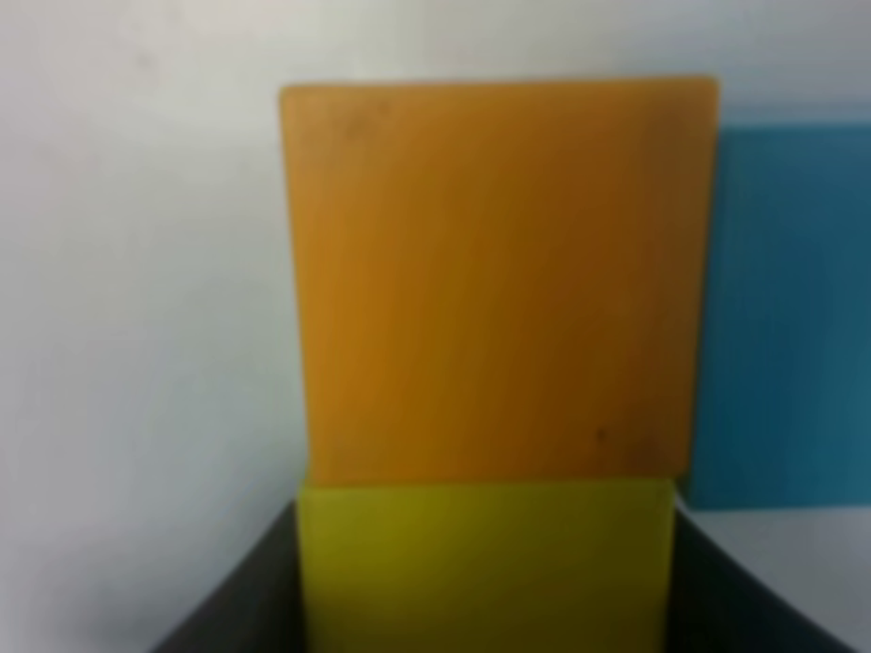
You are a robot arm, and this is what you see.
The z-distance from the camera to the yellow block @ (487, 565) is 11 centimeters.
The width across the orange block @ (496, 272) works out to 5 centimeters.
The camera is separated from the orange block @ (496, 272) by 10 centimeters.
